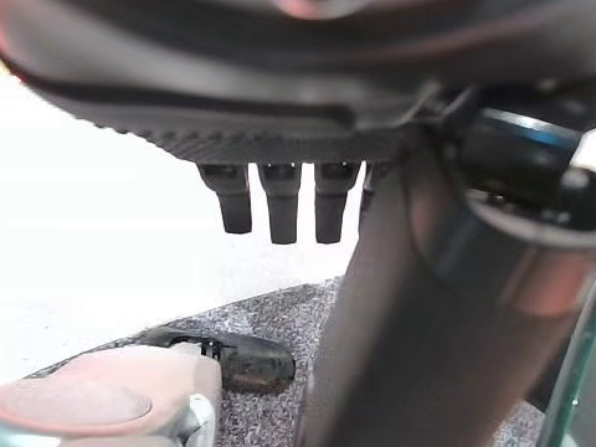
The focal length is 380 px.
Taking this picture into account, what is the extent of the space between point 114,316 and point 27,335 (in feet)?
0.332

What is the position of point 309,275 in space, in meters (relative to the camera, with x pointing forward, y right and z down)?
(0.536, 0.018, 0.076)

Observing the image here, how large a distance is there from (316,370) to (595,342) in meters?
0.178

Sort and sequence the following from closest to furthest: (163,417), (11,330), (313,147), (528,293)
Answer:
(528,293), (313,147), (163,417), (11,330)

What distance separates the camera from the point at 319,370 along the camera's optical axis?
0.075 m

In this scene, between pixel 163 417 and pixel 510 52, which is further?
pixel 163 417

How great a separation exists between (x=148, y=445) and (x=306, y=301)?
37.1 centimetres

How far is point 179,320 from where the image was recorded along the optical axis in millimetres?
489

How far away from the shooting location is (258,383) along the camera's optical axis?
45.1 centimetres

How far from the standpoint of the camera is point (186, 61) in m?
0.052

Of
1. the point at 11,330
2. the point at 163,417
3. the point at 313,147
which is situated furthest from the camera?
the point at 11,330

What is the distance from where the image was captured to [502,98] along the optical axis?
0.053m

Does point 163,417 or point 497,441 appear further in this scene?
point 497,441

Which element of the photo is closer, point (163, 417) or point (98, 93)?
point (98, 93)

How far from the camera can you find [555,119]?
53 millimetres

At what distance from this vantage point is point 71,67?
5.5 cm

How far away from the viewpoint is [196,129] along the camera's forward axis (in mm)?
66

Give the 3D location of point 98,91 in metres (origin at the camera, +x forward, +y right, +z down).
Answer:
(0.057, -0.029, -0.019)

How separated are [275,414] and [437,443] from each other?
455mm

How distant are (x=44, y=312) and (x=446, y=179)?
557mm

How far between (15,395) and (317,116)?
0.601 feet

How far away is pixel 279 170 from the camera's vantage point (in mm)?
148

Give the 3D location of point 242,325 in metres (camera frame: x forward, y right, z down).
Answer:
(0.494, -0.073, 0.139)
